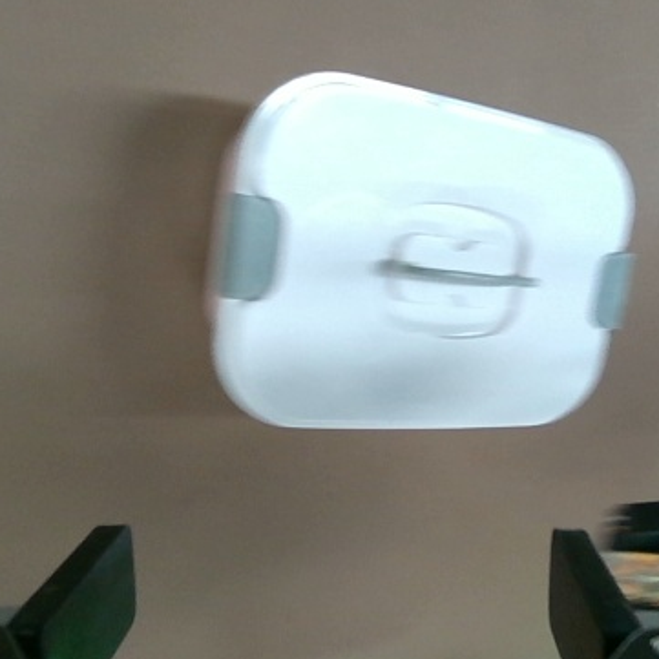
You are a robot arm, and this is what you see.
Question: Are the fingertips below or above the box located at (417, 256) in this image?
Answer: below

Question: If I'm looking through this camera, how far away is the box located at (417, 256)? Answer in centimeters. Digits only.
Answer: 49.6

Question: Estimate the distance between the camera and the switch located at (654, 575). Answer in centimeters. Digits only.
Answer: 30.0

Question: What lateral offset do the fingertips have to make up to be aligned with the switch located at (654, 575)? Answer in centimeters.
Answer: right: 12.5

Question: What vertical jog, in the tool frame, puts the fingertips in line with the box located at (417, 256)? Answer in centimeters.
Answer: up: 6.3

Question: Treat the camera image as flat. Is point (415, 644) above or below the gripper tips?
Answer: below

